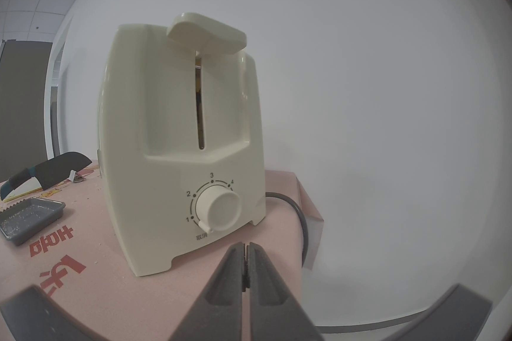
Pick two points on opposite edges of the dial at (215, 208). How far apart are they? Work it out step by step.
Real span ≈ 3.1 cm
Edge pixels: (195, 212), (241, 203)
Span in the image = √((241 − 195)² + (212 − 203)²) = 47 px
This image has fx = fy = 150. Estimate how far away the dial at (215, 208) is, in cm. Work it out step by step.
Depth = focal length × real span ÷ span in the image = 150 × 3.1 ÷ 47 = 9.9 cm
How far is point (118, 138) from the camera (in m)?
0.063
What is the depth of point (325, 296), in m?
0.383
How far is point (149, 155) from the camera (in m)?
0.076
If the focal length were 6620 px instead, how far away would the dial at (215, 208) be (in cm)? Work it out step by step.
Depth = focal length × real span ÷ span in the image = 6620 × 3.1 ÷ 47 = 436.6 cm
